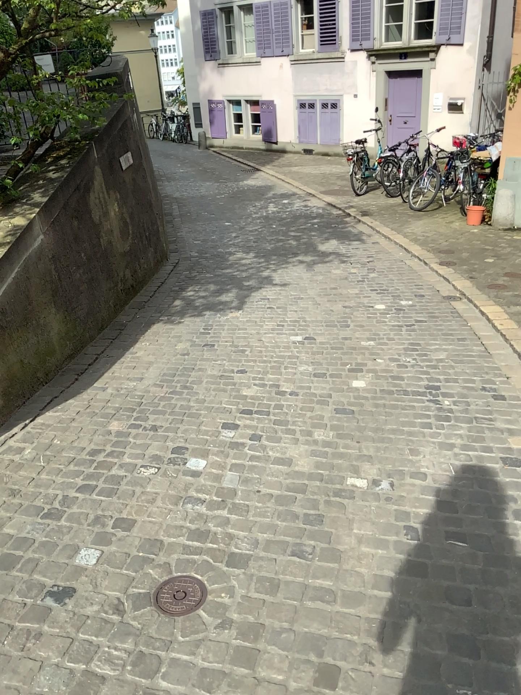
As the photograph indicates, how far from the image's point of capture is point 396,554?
7.16 ft

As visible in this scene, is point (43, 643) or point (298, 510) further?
point (298, 510)

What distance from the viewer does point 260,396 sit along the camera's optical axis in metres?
3.48

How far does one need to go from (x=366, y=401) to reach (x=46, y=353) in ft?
6.63

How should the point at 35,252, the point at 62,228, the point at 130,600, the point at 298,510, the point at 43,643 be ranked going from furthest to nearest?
the point at 62,228 → the point at 35,252 → the point at 298,510 → the point at 130,600 → the point at 43,643

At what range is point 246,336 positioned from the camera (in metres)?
4.48

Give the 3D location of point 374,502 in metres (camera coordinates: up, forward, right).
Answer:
(-0.70, 2.49, 0.50)

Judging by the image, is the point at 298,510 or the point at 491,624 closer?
the point at 491,624

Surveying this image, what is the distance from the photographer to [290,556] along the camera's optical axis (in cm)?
217

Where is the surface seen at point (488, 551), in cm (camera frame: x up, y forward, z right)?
(-80, 219, 87)

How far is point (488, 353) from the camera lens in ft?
13.7

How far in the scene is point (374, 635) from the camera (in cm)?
183

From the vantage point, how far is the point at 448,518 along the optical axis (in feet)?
7.80

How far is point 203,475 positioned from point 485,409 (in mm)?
1704

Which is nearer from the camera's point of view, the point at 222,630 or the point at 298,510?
the point at 222,630

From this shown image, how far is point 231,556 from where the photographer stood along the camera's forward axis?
2.18 metres

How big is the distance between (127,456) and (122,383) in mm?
925

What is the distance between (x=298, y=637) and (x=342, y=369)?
221 centimetres

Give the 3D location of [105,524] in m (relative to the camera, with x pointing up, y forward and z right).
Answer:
(-0.75, 2.35, -0.63)

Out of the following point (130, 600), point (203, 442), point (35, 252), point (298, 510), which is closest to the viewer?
point (130, 600)

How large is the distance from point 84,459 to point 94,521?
1.67 ft

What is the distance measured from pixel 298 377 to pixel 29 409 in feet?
5.37

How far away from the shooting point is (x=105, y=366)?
3.93 meters
